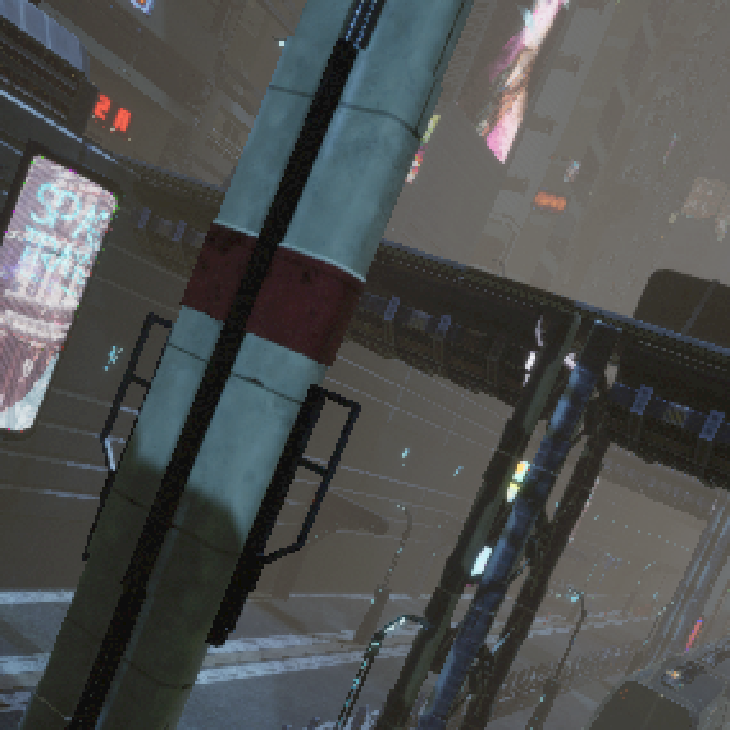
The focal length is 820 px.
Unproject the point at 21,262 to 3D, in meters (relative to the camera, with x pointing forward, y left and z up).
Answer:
(21.01, 8.07, 2.18)

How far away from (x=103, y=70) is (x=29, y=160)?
53.0ft

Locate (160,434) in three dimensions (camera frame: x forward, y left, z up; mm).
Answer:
(10579, 2548, -960)

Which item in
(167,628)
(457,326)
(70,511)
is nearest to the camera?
(167,628)

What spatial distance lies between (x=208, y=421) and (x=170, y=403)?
661mm

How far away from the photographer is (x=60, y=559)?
2452 cm

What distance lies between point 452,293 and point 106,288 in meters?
10.4

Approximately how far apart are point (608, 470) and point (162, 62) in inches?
1135

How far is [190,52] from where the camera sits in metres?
35.2

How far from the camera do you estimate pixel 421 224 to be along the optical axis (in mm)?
53849

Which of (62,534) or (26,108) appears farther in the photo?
(62,534)

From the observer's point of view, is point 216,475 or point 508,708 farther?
point 508,708

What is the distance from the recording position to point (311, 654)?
27.6 metres

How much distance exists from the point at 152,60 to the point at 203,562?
28659mm

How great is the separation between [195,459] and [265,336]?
173cm

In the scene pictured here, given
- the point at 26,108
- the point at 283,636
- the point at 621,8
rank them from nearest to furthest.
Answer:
the point at 26,108 < the point at 283,636 < the point at 621,8

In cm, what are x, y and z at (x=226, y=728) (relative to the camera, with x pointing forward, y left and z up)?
(1959, 346, -916)

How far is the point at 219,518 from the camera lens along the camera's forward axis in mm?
9796

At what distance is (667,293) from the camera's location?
20.9m

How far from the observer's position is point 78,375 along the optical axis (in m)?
23.3

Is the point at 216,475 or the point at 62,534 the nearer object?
the point at 216,475

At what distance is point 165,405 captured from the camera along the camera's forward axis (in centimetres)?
1064

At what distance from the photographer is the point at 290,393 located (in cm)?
987
